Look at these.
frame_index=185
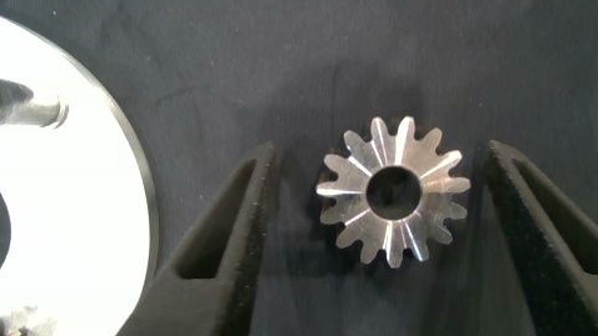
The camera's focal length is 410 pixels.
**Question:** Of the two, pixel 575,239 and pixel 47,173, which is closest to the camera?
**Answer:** Pixel 575,239

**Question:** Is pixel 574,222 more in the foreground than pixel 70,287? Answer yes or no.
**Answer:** Yes

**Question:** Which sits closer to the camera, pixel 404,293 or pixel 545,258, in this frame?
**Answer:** Pixel 545,258

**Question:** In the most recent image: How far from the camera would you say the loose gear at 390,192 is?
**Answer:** 120mm

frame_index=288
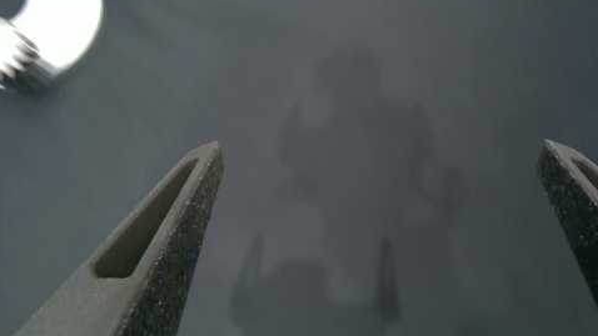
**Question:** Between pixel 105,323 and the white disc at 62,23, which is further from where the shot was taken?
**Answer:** The white disc at 62,23

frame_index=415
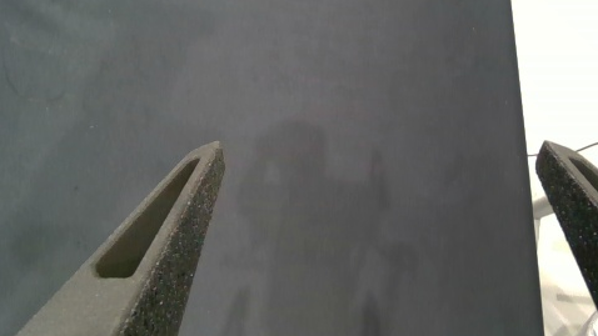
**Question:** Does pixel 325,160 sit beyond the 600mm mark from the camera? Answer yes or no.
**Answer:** No

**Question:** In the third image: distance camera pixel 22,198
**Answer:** 337mm

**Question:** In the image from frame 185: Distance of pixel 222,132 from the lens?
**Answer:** 136mm

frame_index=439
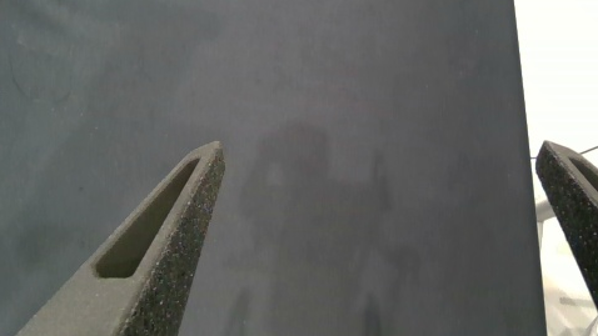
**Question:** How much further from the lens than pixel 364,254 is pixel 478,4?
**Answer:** 114mm

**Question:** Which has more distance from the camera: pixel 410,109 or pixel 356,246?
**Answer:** Pixel 410,109

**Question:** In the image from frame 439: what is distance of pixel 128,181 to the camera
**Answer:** 351mm

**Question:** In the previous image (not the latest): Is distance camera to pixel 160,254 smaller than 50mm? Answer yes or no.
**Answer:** No

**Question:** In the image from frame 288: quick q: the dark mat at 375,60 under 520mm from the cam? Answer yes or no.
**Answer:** Yes

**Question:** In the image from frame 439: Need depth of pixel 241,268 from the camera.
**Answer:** 333mm

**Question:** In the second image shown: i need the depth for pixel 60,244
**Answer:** 328mm

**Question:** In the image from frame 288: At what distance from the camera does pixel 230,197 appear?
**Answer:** 338mm

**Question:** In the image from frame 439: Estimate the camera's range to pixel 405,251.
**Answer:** 347mm

